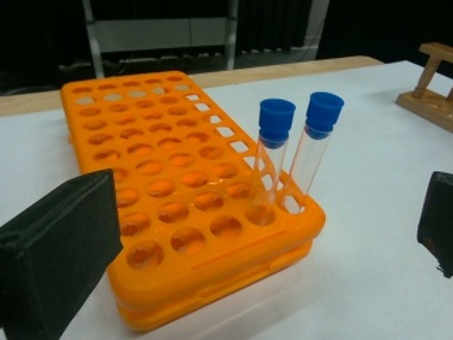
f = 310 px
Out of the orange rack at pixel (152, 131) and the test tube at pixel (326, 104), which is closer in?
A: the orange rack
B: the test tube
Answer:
B: the test tube
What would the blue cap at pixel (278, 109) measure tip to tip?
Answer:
0.9in
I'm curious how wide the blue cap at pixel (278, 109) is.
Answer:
0.6in
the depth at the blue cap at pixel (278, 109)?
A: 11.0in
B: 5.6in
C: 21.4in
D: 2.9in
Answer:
B: 5.6in
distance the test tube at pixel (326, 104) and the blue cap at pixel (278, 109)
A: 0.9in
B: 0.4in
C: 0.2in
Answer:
A: 0.9in
